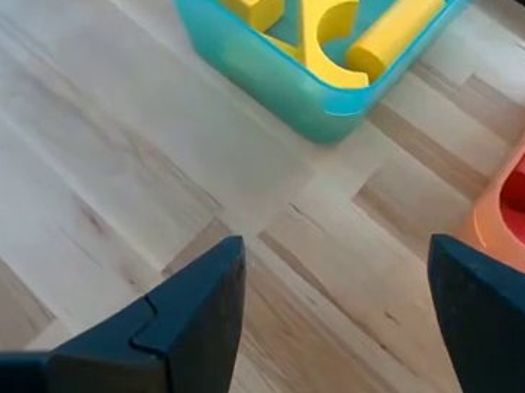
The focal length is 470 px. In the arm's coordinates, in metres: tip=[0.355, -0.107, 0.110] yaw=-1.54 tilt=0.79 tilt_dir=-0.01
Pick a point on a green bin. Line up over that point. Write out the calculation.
Green bin: at (258, 65)
Going straight down, the gripper lands at: (308, 323)
Error right in the picture ≈ -0.027 m
Error up in the picture ≈ 0.111 m
Picture right, in the arm's axes = (cos(yaw), sin(yaw)) = (cos(-1.54), sin(-1.54)) = (0.031, -1.000)
Picture up, in the arm's axes = (-sin(yaw), cos(yaw)) = (1.000, 0.031)
Move = error right · picture right + error up · picture up = -0.027 · (0.031, -1.000) + 0.111 · (1.000, 0.031) = (0.110, 0.030) m
Target = tip + move = (0.355, -0.107) + (0.110, 0.030) = (0.465, -0.077) m
Length of the move = √(0.110² + 0.030²) = 0.114 m
Lined up before moving (within 0.02 m)? 0.114 ≥ 0.02, so no
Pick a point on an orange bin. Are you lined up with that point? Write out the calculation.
Orange bin: at (521, 203)
Going straight down, the gripper lands at: (308, 323)
Error right in the picture ≈ 0.105 m
Error up in the picture ≈ 0.056 m
Picture right, in the arm's axes = (cos(yaw), sin(yaw)) = (cos(-1.54), sin(-1.54)) = (0.031, -1.000)
Picture up, in the arm's axes = (-sin(yaw), cos(yaw)) = (1.000, 0.031)
Move = error right · picture right + error up · picture up = 0.105 · (0.031, -1.000) + 0.056 · (1.000, 0.031) = (0.059, -0.103) m
Target = tip + move = (0.355, -0.107) + (0.059, -0.103) = (0.414, -0.210) m
Length of the move = √(0.059² + (-0.103)²) = 0.119 m
Lined up (within 0.02 m)? 0.119 ≥ 0.02, so no
